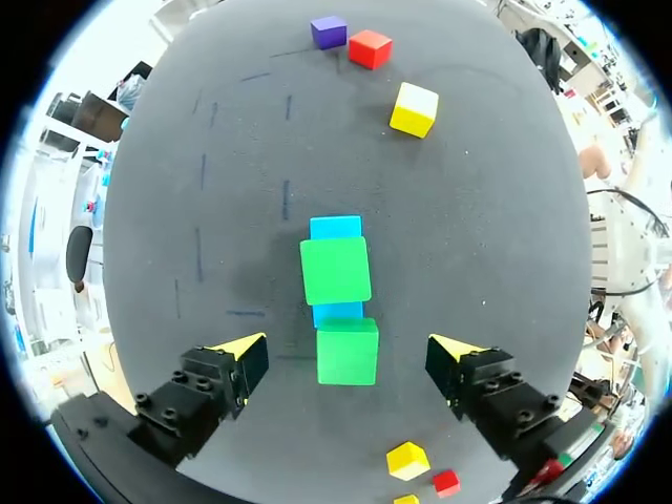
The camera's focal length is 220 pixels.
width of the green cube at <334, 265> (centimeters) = 3
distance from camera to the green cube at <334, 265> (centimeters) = 10
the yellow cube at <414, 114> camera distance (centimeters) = 13
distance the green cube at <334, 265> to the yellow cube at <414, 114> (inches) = 5
